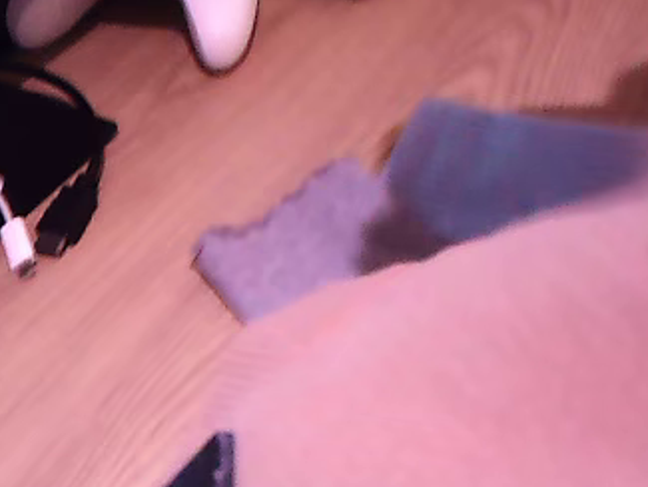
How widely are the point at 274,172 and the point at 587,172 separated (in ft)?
0.450

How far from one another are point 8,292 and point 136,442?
0.108 metres

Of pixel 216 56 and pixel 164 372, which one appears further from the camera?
pixel 216 56

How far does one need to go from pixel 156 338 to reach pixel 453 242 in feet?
0.404

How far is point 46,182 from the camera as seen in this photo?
429 mm

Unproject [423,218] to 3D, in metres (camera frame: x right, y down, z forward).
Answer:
(0.039, -0.010, 0.363)

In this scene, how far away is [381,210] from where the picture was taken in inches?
14.60

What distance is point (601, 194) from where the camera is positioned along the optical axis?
1.179 feet

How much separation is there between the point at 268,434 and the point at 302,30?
0.415 meters

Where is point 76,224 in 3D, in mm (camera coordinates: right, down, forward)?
(-114, -9, 408)

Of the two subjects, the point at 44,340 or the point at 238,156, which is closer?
the point at 44,340

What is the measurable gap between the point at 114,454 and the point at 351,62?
250mm

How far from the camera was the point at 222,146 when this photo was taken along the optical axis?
44.3cm

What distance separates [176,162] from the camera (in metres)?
0.438

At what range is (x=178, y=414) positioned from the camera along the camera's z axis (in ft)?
1.088

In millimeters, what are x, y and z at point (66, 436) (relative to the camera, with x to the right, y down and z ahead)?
(-96, 72, 329)

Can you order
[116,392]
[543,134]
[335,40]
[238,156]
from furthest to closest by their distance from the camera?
1. [335,40]
2. [238,156]
3. [543,134]
4. [116,392]

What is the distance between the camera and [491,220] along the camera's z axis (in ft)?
1.161

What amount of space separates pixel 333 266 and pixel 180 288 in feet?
0.222

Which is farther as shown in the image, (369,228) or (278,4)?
(278,4)

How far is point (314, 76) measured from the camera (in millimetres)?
475

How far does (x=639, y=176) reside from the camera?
1.194 feet

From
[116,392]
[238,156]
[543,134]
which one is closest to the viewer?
[116,392]
